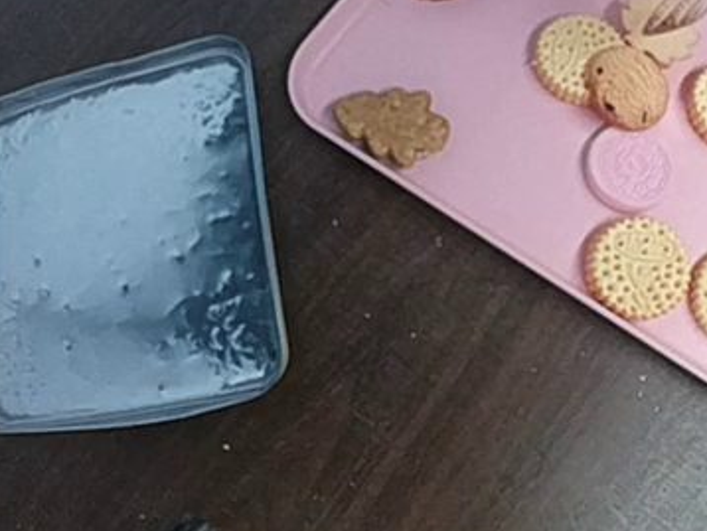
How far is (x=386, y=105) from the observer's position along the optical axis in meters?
0.310

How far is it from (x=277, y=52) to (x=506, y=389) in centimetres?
20.7

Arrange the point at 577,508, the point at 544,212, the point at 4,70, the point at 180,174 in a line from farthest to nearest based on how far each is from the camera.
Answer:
the point at 4,70
the point at 180,174
the point at 544,212
the point at 577,508

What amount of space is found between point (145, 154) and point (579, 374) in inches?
9.50

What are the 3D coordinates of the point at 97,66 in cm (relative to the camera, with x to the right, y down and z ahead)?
(-15.0, -11.0, 35.4)

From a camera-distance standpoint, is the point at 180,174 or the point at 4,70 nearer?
the point at 180,174

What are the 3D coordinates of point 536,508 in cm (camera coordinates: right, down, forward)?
(7.8, 11.0, 27.7)

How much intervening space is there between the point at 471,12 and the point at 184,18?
0.161 m

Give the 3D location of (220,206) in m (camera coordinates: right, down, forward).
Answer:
(-0.066, -0.028, 0.324)

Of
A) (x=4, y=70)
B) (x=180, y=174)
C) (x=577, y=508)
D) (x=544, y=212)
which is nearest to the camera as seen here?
(x=577, y=508)

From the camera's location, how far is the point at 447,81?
1.044 feet

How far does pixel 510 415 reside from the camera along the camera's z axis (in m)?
0.287

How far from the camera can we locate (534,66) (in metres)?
0.312

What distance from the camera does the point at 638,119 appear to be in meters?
0.287

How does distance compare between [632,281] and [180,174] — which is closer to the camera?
[632,281]

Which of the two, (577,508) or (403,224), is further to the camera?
(403,224)

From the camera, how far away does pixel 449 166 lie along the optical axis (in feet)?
1.015

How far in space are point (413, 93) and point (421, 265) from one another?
83 mm

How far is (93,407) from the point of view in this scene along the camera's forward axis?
313mm

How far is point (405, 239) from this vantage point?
31.0 cm

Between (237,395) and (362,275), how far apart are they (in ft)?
0.266

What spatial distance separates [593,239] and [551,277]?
0.030 metres

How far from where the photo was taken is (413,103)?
1.014ft
